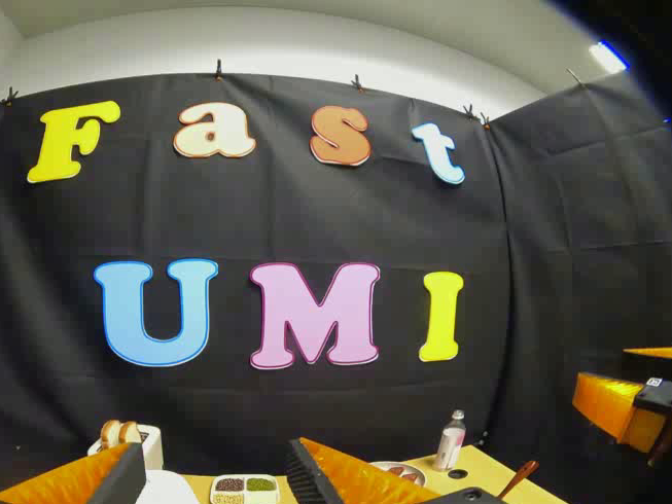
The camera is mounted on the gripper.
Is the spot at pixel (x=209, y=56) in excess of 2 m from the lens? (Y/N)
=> N
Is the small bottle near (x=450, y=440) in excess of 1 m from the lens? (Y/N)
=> N
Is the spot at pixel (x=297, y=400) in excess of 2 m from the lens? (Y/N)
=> N
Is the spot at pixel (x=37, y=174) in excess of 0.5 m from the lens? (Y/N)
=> Y
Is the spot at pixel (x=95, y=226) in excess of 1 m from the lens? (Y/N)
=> N
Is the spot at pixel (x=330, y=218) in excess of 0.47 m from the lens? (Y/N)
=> Y
